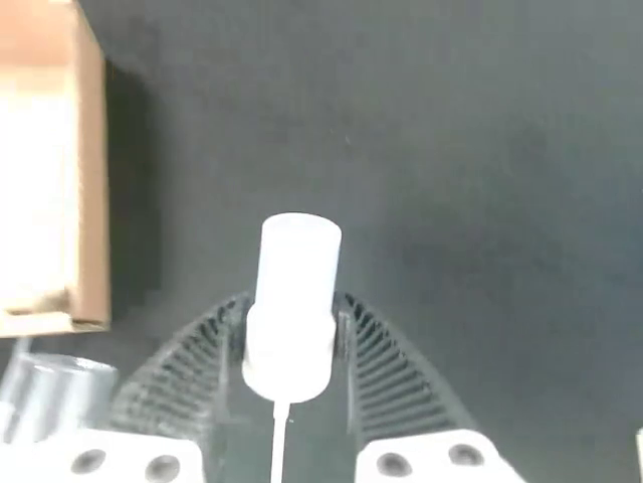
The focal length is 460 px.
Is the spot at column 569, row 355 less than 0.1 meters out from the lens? No.
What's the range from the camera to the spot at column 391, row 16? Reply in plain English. The spot at column 391, row 16 appears at a camera distance of 0.283 meters.
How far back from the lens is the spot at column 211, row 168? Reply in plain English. The depth of the spot at column 211, row 168 is 0.252 meters.
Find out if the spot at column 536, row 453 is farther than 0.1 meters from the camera Yes.
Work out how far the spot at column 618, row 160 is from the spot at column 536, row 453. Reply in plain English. The vector from the spot at column 618, row 160 to the spot at column 536, row 453 has a length of 0.181 meters.
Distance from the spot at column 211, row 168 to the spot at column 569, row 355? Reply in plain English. Measured in 3D, the distance from the spot at column 569, row 355 to the spot at column 211, row 168 is 0.228 meters.
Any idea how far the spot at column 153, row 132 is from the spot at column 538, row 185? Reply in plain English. As the crow flies, the spot at column 153, row 132 to the spot at column 538, row 185 is 0.225 meters.
